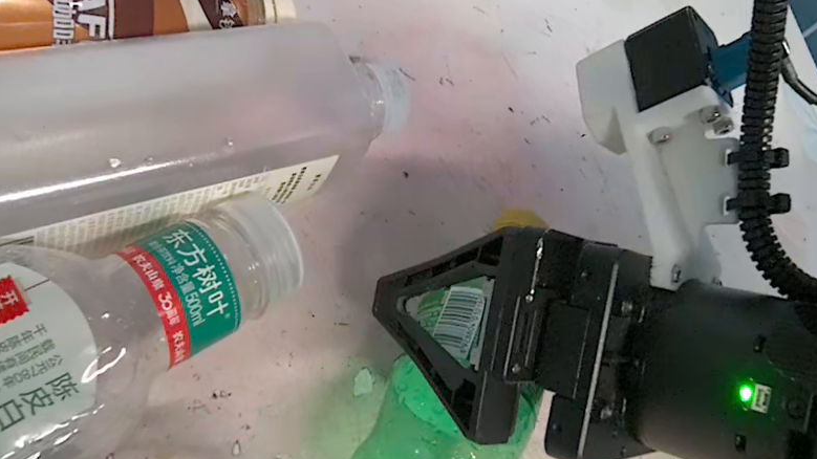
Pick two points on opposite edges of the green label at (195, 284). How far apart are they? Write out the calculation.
Real size ≈ 2.5 cm
Opposite edges: (155, 303), (228, 269)
Apparent size = √((228 − 155)² + (303 − 269)²) = 81 px
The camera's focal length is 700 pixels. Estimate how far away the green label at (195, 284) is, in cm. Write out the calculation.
Distance = focal length × real size / apparent size = 700 × 2.5 / 81 = 21.6 cm
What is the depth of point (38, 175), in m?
0.212
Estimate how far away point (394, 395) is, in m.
0.275
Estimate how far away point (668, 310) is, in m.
0.229
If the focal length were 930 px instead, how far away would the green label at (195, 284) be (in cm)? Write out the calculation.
Distance = focal length × real size / apparent size = 930 × 2.5 / 81 = 28.7 cm
